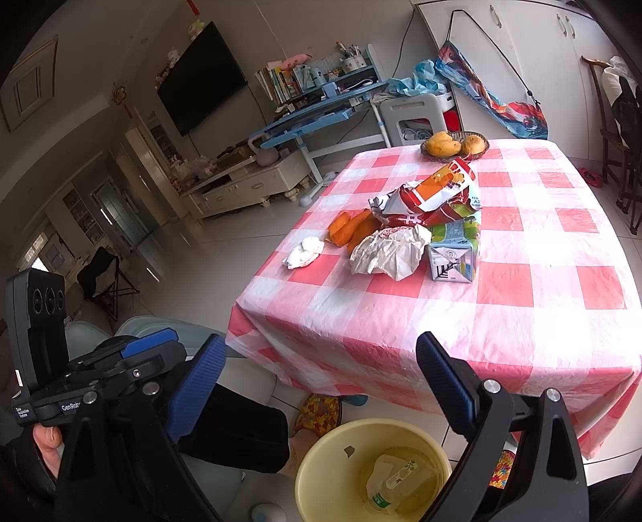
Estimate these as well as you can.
[INFO] patterned slipper pixel: (321,413)
[INFO] pixel of the crumpled paper wrapper: (387,249)
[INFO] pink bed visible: no
